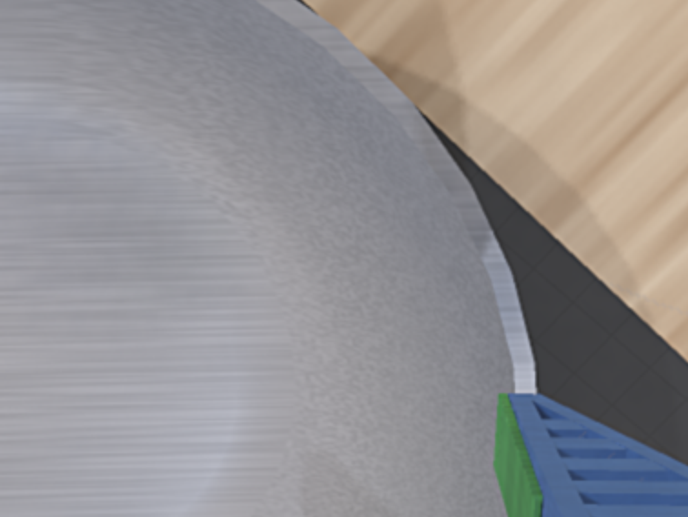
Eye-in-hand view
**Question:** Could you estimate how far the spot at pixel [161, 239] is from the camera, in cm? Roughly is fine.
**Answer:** approx. 19 centimeters

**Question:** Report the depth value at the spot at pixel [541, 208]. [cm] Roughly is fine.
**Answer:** approx. 20 centimeters

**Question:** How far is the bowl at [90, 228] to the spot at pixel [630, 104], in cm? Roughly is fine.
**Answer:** approx. 9 centimeters

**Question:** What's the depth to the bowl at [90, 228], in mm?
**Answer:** approx. 192 millimeters

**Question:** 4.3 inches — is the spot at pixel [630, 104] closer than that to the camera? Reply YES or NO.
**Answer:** NO

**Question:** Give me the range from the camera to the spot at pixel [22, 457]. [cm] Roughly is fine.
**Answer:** approx. 20 centimeters

